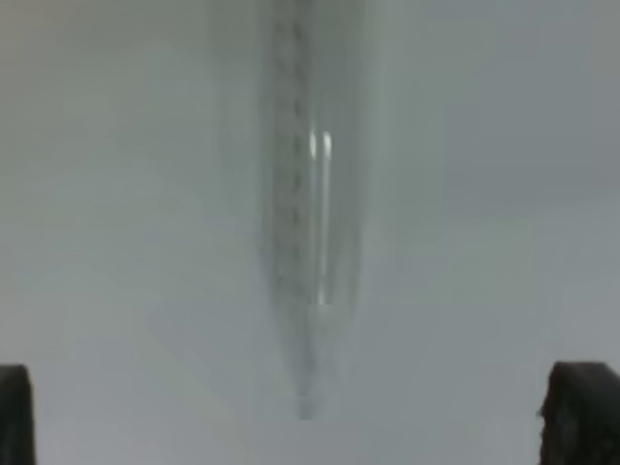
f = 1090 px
[request] distance from camera to the test tube located at 314,89? Roughly is fine.
[reply] 0.20 meters
[request] How much distance lies between the spot at pixel 521,258 and the test tube located at 314,89, point to point? Roughly is fine.
[reply] 0.05 meters
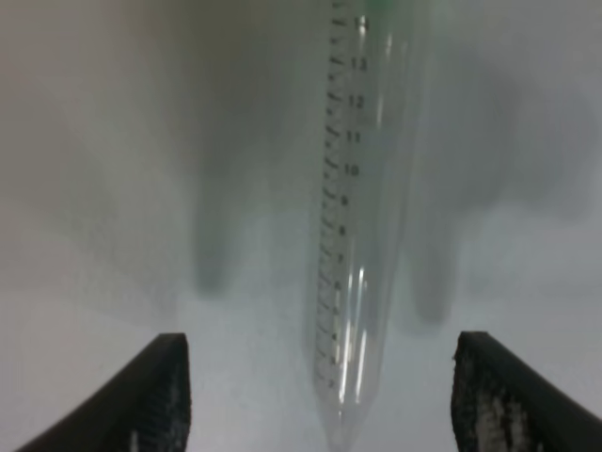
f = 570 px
[request] distance from camera to the test tube located at 362,236? Roughly is fine.
[reply] 0.13 meters
[request] How much distance lies between the test tube located at 362,236 and the spot at pixel 11,148, point to point? Roughly is fine.
[reply] 0.08 meters
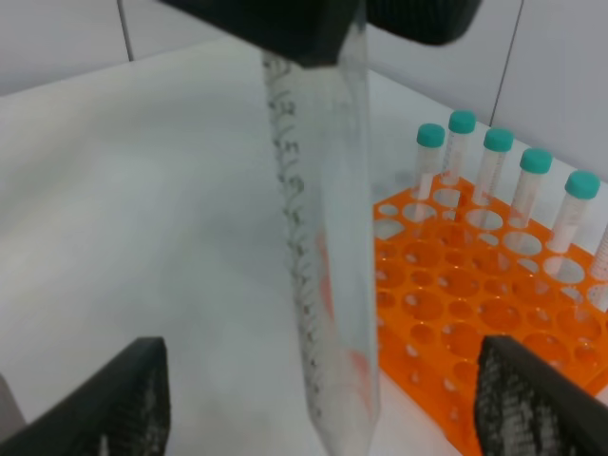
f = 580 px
[request] distance from camera to the rack located at 476,314? Roughly is fine.
[reply] 0.38 meters
[request] How much distance lies between the spot at pixel 268,368 and the rack located at 476,314, point to point? Roughly is fine.
[reply] 0.15 meters
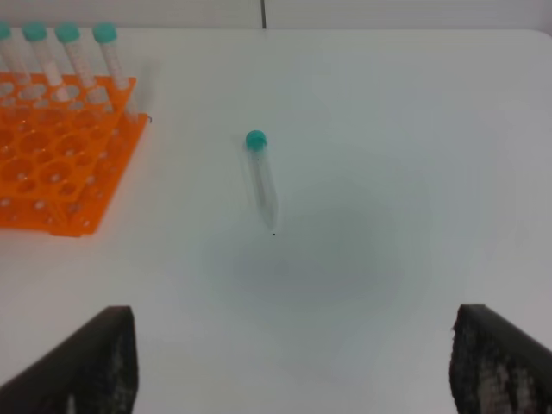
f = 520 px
[request] distance from camera to the spot at pixel 439,279? Roughly is fine.
[reply] 0.43 meters
[request] How much distance lies between the rack located at 52,168 and the spot at pixel 9,291, point to point? Roughly is fine.
[reply] 0.11 meters
